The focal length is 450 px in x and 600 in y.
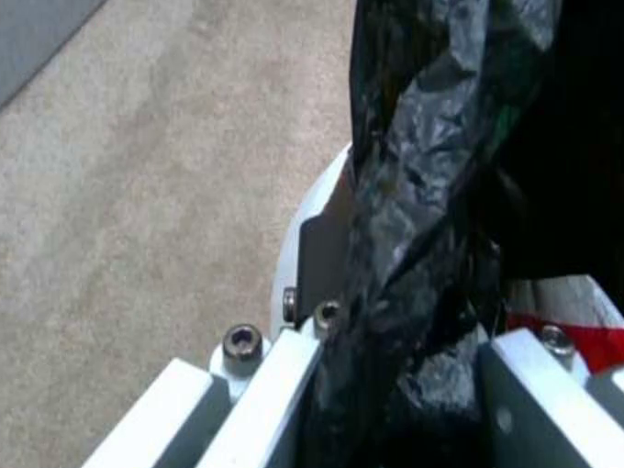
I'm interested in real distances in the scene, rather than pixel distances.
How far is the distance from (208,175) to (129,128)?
11.7cm

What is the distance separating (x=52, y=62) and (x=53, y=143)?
4.82 inches

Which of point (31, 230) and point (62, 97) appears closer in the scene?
point (31, 230)

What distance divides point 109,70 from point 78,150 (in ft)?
0.409

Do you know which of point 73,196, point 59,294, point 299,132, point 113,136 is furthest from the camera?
point 299,132

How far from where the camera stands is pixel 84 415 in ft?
1.287

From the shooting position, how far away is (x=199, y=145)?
22.73 inches

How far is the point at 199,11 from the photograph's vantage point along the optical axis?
2.381 feet

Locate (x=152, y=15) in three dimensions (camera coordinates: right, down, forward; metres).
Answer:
(-0.250, -0.258, 0.699)

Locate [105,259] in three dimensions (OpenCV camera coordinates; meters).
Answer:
(-0.215, 0.019, 0.472)

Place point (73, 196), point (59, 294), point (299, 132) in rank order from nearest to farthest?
point (59, 294), point (73, 196), point (299, 132)

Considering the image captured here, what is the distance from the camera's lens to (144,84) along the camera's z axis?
0.616 metres

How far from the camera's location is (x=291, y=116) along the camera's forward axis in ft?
2.072

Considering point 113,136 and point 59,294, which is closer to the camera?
point 59,294

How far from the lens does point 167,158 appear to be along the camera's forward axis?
1.830ft

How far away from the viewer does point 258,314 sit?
18.46 inches

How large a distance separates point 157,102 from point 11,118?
6.68 inches

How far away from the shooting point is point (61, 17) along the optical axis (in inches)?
23.93

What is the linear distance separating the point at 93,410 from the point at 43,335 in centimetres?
7.8

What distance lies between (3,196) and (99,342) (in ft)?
0.599

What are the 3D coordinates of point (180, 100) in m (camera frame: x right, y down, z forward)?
(-0.180, -0.138, 0.613)

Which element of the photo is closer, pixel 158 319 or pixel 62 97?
pixel 158 319

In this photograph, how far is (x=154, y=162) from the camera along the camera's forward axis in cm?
54.9
